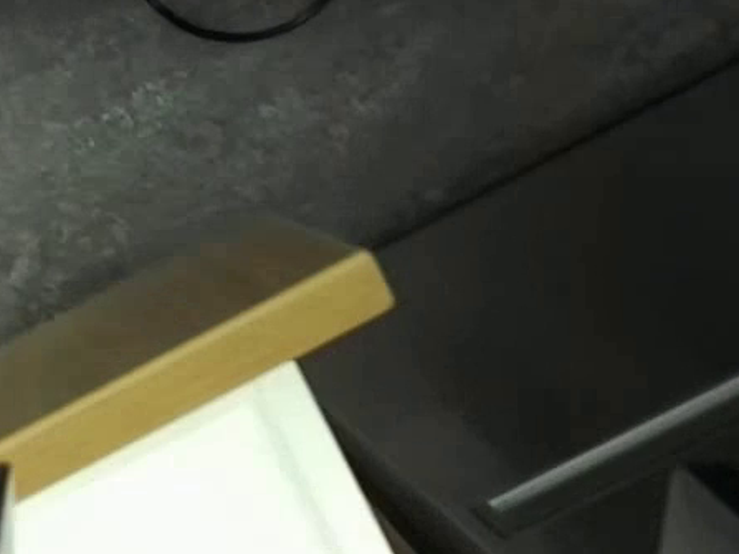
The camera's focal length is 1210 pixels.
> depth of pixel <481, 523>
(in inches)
19.6 in
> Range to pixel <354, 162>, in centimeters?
118.3 cm
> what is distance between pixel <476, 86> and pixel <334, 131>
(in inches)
5.5 in
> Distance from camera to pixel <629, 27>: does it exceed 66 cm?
Yes
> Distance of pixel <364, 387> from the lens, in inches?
28.3 in
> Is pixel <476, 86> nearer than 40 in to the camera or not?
No
